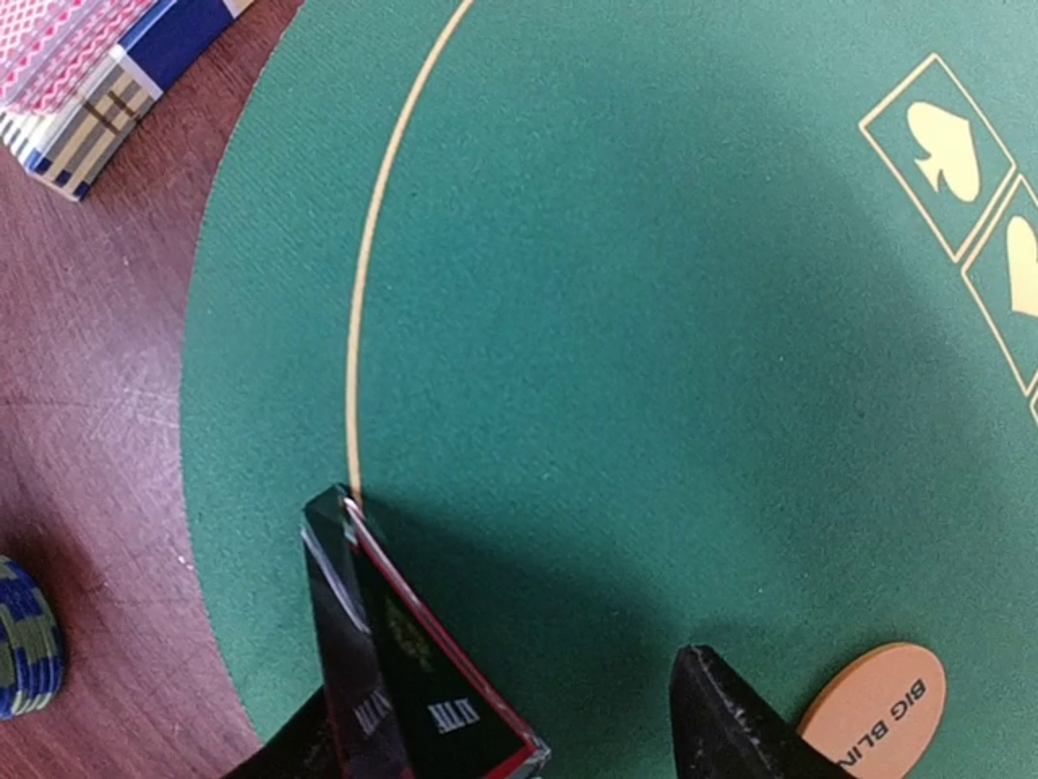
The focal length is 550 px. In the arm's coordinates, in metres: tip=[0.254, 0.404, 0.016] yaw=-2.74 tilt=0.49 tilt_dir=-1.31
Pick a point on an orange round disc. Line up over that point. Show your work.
Orange round disc: at (873, 721)
Spot straight below the gripper: (534, 673)
Gap right in the image ≈ 0.081 m
Gap up in the image ≈ -0.027 m
Image right, in the arm's axes = (cos(yaw), sin(yaw)) = (cos(-2.74), sin(-2.74)) = (-0.920, -0.391)
Image up, in the arm's axes = (-sin(yaw), cos(yaw)) = (0.391, -0.920)
Move = gap right × image right + gap up × image up = 0.081 × (-0.920, -0.391) + (-0.027) × (0.391, -0.920) = (-0.085, -0.007) m
Goal = tip + move = (0.254, 0.404) + (-0.085, -0.007) = (0.169, 0.397) m
Length of the move = √((-0.085)² + (-0.007)²) = 0.085 m
Already lined up (within 0.02 m)? 0.085 ≥ 0.02, so no
